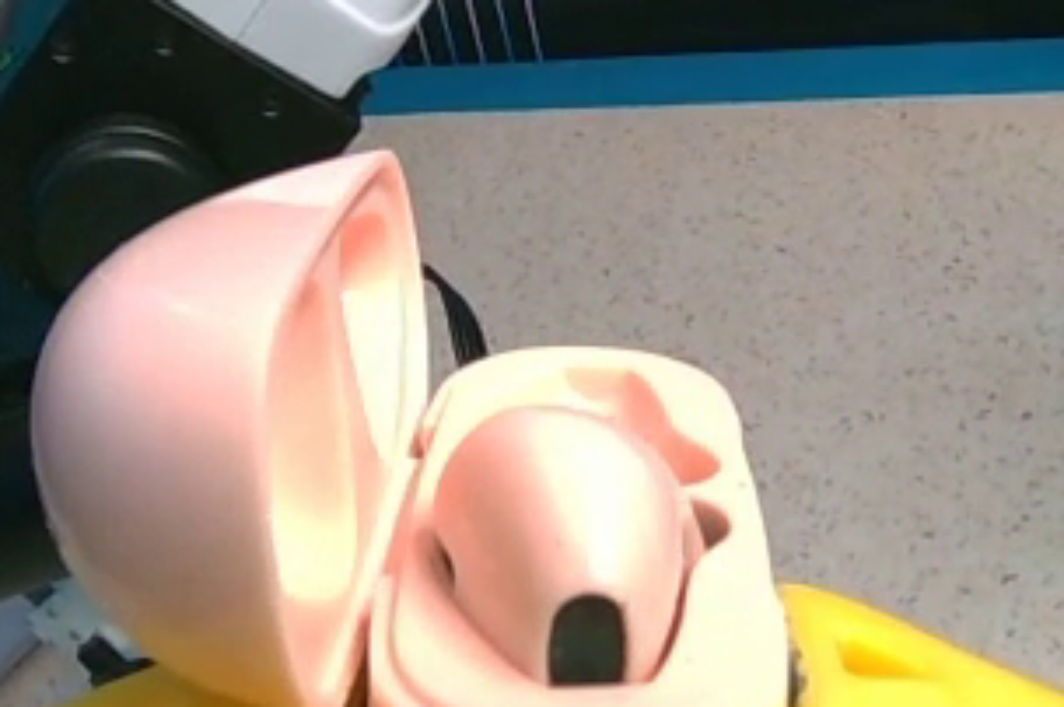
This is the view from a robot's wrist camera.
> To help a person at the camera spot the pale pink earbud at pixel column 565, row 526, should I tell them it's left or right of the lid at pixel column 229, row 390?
right
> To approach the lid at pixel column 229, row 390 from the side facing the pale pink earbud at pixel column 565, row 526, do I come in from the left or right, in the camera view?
right
